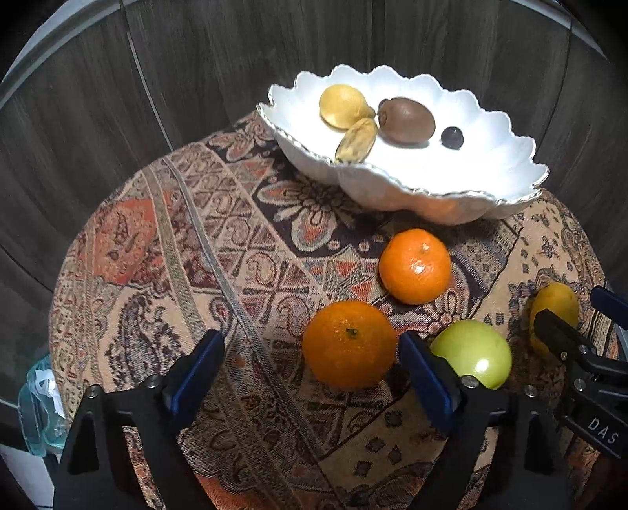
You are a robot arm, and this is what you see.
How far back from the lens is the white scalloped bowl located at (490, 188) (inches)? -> 7.0in, roughly.
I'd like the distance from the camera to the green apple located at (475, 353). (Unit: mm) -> It's 86mm away.
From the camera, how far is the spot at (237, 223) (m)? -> Roughly 0.189m.
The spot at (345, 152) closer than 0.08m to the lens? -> nope
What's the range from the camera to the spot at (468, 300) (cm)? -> 14.1cm or so.
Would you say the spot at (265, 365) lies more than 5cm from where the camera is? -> yep
